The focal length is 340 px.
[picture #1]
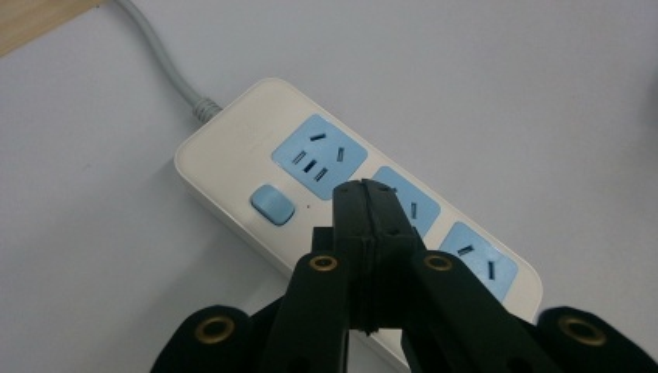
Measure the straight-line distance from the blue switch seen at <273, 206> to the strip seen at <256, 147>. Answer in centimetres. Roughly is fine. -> Approximately 3 cm.
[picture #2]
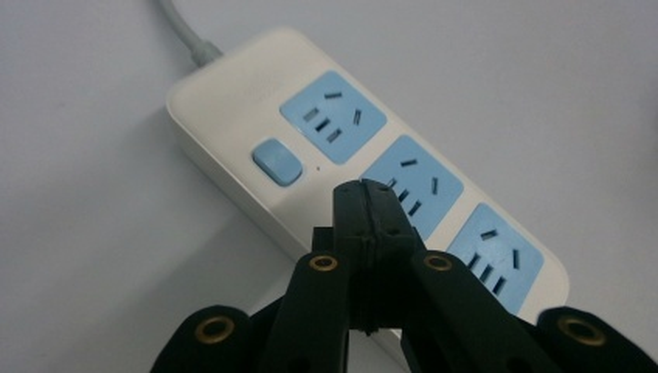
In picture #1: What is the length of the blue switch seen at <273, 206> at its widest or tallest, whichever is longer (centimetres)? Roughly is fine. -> It's 2 cm long.
